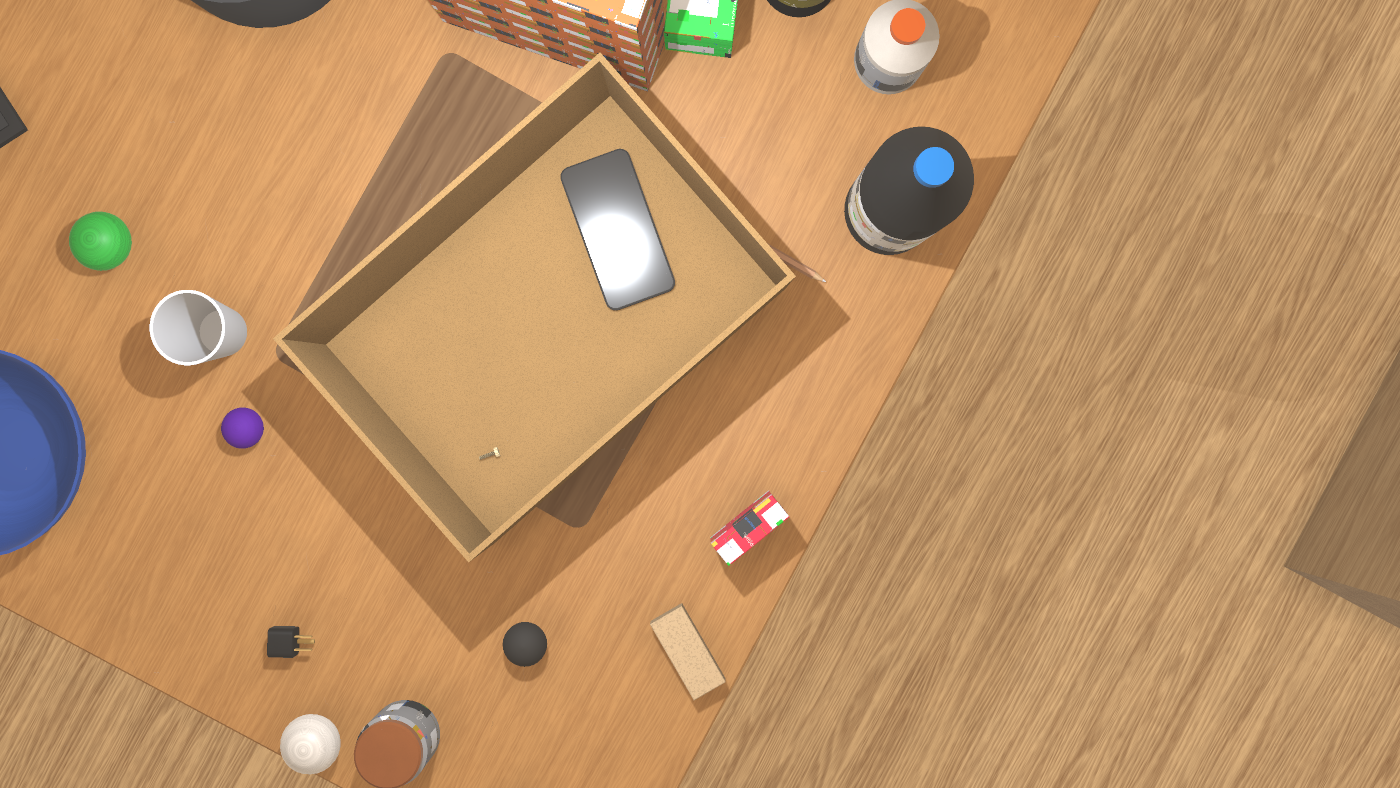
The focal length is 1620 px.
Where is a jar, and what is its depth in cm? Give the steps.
Location: (396, 744)
Edges: (372, 720), (421, 769)
Apparent size = √((421 − 372)² + (769 − 720)²) = 69 px
Real size ≈ 6.4 cm
Distance = focal length × real size / apparent size = 1620 × 6.4 / 69 = 150.3 cm
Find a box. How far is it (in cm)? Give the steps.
Location: (687, 651)
Edges: (665, 612), (710, 690)
Apparent size = √((710 − 665)² + (690 − 612)²) = 90 px
Real size ≈ 8.7 cm
Distance = focal length × real size / apparent size = 1620 × 8.7 / 90 = 156.6 cm
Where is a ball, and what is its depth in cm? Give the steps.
Location: (100, 241)
Edges: (73, 254), (127, 227)
Apparent size = √((127 − 73)² + (254 − 227)²) = 60 px
Real size ≈ 5.6 cm
Distance = focal length × real size / apparent size = 1620 × 5.6 / 60 = 151.2 cm
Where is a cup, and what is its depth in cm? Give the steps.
Location: (195, 328)
Edges: (150, 327), (246, 327)
Apparent size = 246 − 150 = 96 px
Real size ≈ 8.8 cm
Distance = focal length × real size / apparent size = 1620 × 8.8 / 96 = 148.5 cm
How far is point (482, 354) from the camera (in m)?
1.58
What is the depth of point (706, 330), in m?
1.58
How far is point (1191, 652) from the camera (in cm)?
250.3
